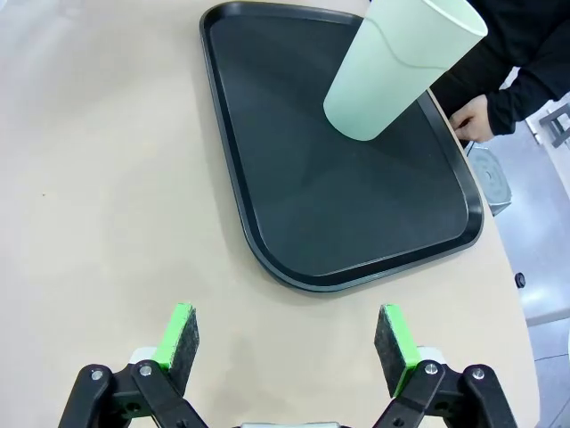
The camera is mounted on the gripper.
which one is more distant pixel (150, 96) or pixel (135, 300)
It would be pixel (150, 96).

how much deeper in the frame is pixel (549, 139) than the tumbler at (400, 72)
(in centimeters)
Roughly 197.9 centimetres farther from the camera.

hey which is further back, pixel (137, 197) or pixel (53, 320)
Pixel (137, 197) is the more distant one.

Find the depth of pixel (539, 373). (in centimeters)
Approximately 125.3 centimetres.

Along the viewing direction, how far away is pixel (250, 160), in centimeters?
26.4 centimetres.

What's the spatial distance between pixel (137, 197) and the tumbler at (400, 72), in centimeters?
They're about 22.4 centimetres apart.

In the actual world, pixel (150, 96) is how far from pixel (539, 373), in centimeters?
It's about 208.3 centimetres.

